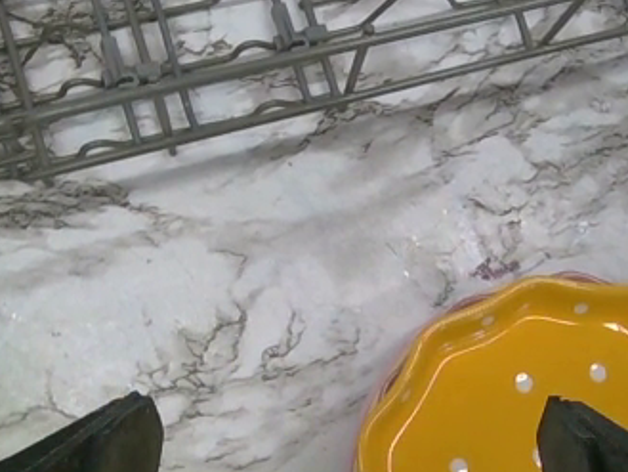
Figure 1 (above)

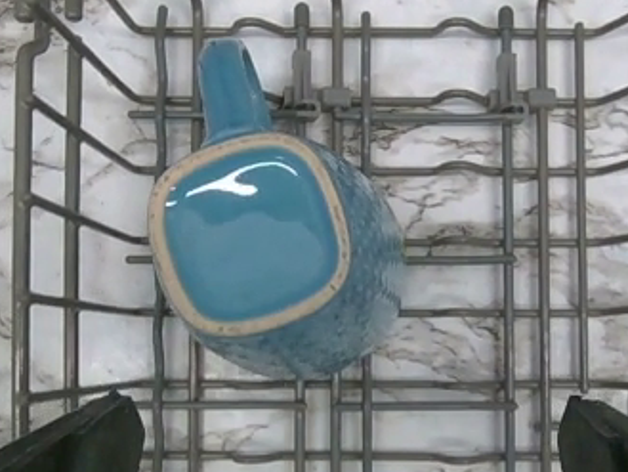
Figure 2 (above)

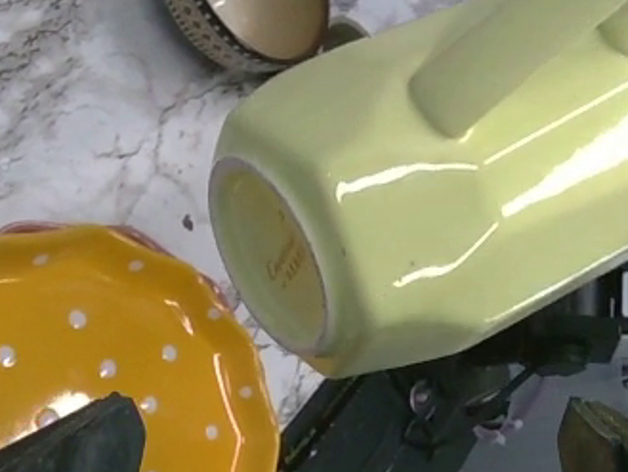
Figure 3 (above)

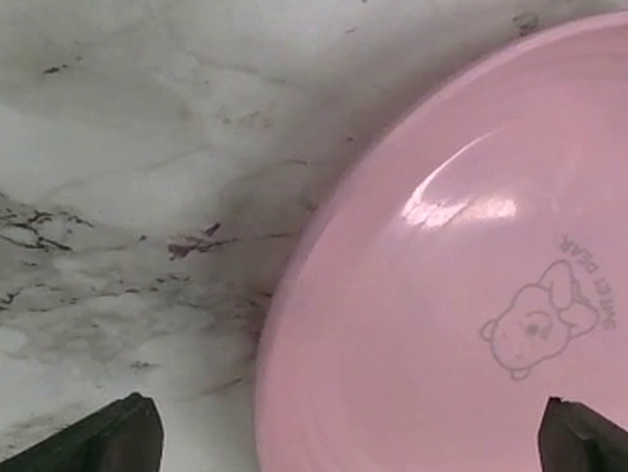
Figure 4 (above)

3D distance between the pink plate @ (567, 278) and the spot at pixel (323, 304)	8.2 centimeters.
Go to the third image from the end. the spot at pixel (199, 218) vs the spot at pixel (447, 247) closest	The spot at pixel (199, 218).
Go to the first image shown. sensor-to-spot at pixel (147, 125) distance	37.6 centimeters.
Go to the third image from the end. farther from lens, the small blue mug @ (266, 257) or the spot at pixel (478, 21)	The spot at pixel (478, 21).
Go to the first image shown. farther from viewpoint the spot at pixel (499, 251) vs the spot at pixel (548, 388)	The spot at pixel (499, 251).
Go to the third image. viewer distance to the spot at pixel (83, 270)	34.0 centimeters.
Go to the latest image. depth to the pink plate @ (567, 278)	23.5 centimeters.
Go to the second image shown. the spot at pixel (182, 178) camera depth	19.7 centimeters.
